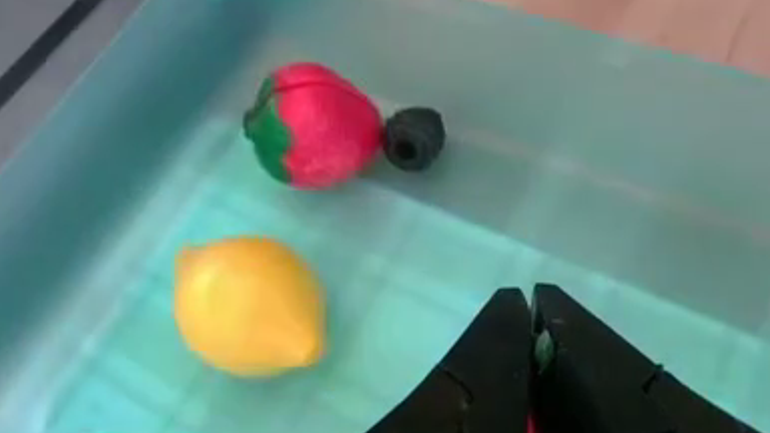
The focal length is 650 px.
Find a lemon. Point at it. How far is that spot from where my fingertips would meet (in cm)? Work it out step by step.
Where the fingertips would meet: pixel (529, 318), depth ≈ 11.0 cm
Lemon: pixel (247, 289), depth ≈ 19.2 cm
Forward = object depth - fingertip depth = 19.2 - 11.0 = 8.2 cm
Right of the fingertips ≈ -7.6 cm
Down from the fingertips ≈ 0.6 cm
Straight-line distance = √(forward² + right² + down²) = √(8.2² + (-7.6)² + 0.6²) = 11.2 cm
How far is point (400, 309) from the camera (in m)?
0.228
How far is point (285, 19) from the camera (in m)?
0.249
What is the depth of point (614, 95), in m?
0.205
